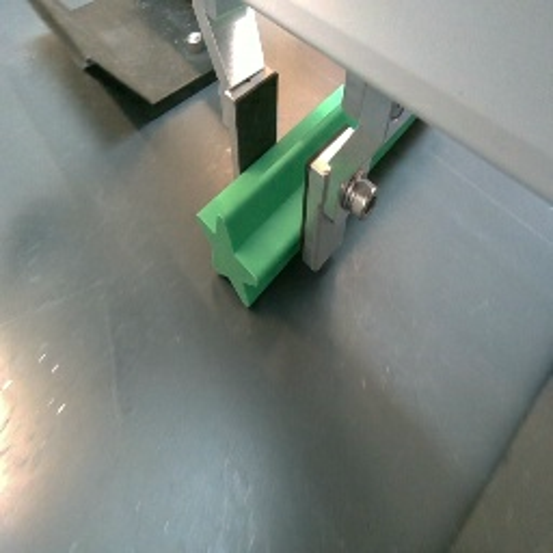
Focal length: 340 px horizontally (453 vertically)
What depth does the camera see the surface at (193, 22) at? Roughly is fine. About 24 centimeters.
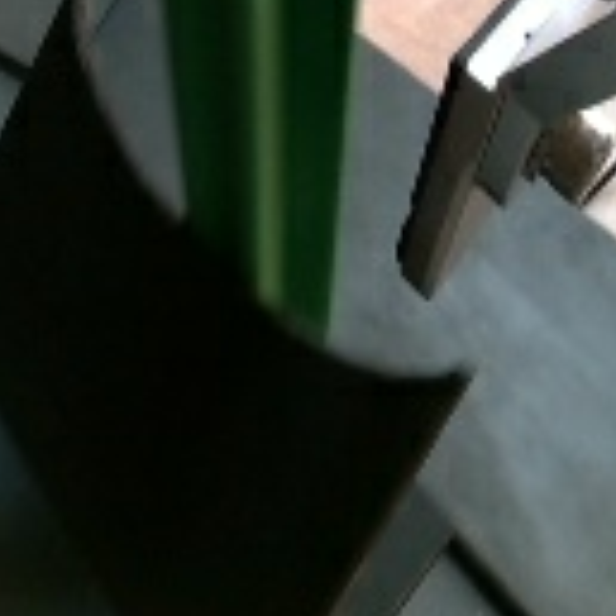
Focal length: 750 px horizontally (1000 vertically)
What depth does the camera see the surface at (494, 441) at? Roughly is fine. About 38 centimeters.
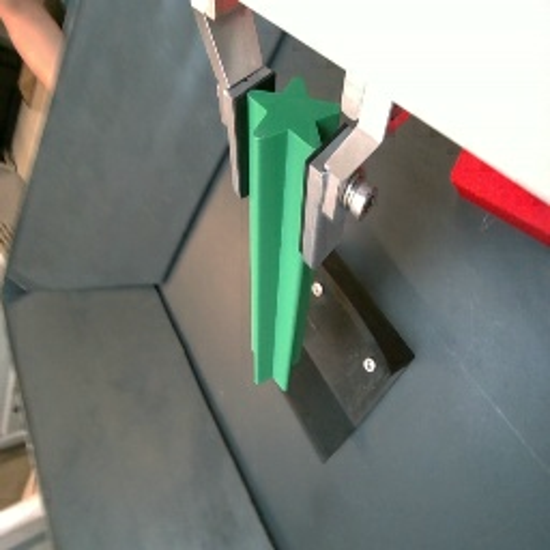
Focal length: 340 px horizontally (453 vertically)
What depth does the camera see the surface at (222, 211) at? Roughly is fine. About 44 centimeters.
